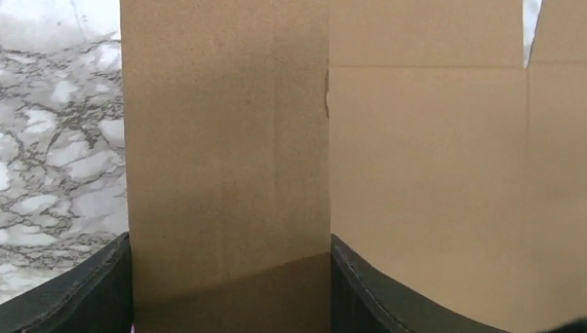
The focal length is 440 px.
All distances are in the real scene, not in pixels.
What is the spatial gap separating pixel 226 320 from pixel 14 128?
211 millimetres

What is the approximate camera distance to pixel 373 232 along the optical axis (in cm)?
32.6

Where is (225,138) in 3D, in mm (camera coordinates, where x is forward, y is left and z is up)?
(124, 19, 8)

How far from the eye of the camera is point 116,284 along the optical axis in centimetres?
10.7

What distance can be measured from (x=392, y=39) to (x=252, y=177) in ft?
0.765

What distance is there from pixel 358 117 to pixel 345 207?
0.209 ft

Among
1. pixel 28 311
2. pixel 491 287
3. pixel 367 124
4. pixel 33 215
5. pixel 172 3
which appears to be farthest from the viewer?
pixel 491 287

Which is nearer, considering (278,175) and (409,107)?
(278,175)

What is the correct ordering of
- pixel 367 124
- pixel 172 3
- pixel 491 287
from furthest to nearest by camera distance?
pixel 491 287
pixel 367 124
pixel 172 3

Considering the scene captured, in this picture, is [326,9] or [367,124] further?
[367,124]

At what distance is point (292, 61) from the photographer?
0.406 feet

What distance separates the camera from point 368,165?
32.4 centimetres

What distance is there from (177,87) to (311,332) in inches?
3.16

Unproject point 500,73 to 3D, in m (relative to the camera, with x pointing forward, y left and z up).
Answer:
(0.343, -0.151, 0.068)

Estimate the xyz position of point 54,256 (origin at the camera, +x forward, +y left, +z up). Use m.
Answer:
(0.268, 0.153, -0.057)

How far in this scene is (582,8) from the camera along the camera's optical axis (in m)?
0.341

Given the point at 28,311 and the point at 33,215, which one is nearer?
the point at 28,311

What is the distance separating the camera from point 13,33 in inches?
10.08

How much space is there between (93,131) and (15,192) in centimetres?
6.1

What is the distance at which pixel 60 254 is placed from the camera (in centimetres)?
27.0

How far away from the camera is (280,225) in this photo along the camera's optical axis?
0.412 ft

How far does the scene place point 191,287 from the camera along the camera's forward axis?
0.125 meters
